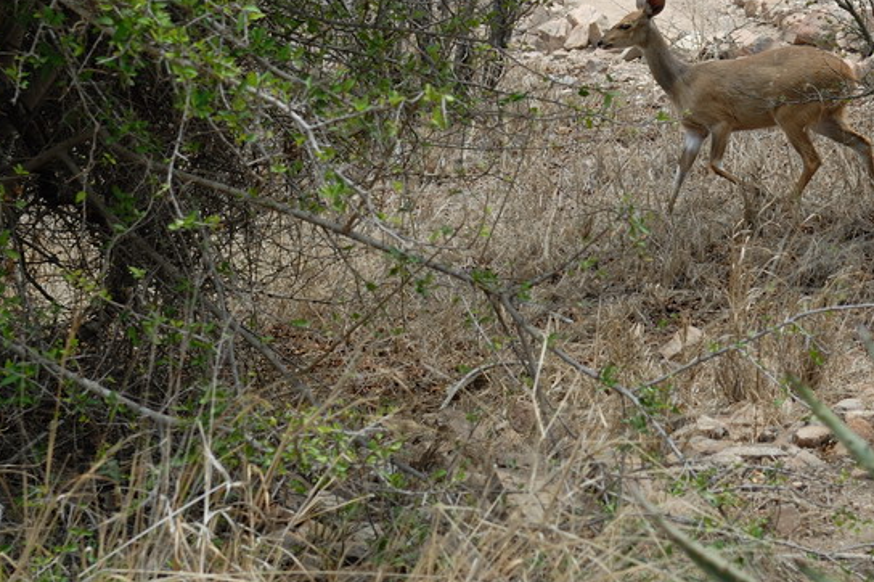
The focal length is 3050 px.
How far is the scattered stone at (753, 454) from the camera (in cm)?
1244.5
